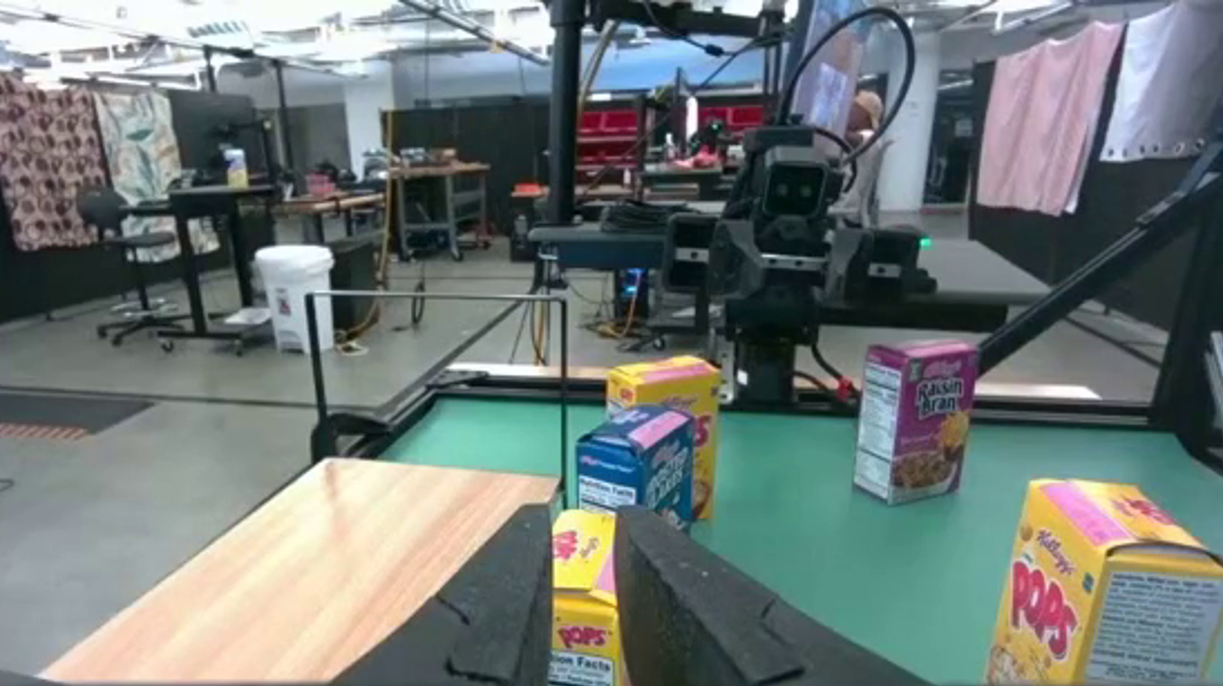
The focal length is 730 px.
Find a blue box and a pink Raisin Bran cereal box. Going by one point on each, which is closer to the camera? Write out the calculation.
Blue box: at (633, 454), depth ≈ 38.3 cm
Pink Raisin Bran cereal box: at (917, 398), depth ≈ 54.5 cm
Depths: 38.3 < 54.5
Closer to the camera: blue box
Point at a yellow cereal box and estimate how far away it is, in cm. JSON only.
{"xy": [1116, 588], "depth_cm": 27.1}
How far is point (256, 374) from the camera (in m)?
3.911
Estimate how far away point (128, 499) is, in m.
2.550
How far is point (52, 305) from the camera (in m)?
5.196
